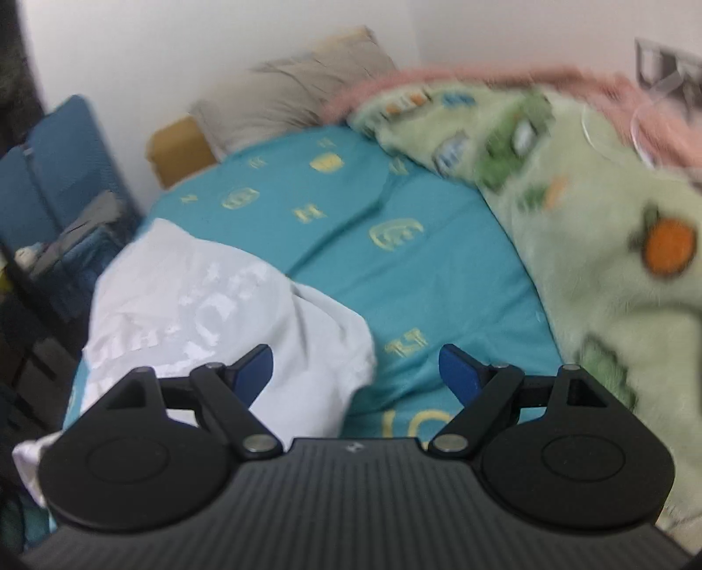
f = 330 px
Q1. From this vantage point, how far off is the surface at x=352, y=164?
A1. 0.647 m

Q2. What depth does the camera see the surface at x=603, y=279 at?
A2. 0.197 m

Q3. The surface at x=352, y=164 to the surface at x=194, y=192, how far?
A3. 0.425 m

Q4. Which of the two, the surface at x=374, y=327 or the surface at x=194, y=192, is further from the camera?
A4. The surface at x=194, y=192

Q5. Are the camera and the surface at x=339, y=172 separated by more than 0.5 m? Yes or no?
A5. Yes

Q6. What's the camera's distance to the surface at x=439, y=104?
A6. 0.543 m

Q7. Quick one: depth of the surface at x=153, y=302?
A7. 0.396 m

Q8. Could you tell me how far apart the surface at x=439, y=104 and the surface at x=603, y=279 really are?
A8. 0.473 m

